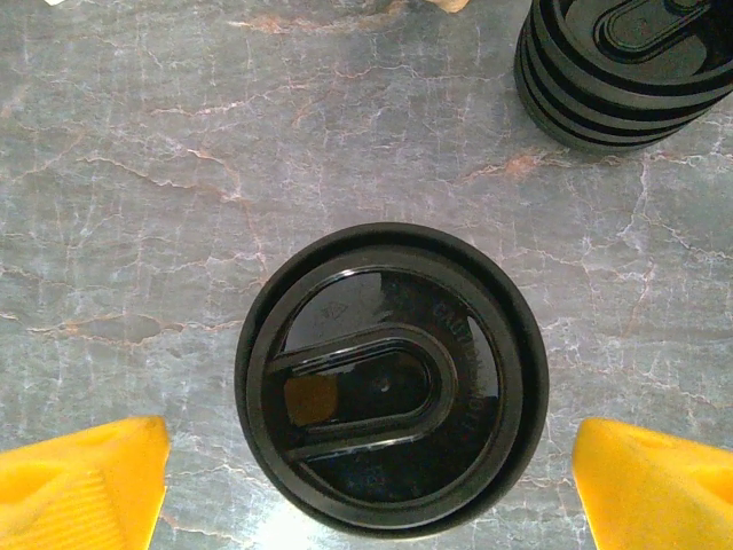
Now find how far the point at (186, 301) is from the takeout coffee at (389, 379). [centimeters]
17
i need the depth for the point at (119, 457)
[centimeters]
8
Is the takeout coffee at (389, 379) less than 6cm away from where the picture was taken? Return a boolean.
false
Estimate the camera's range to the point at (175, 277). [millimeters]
252
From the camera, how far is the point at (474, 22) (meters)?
0.24
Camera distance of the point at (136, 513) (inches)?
3
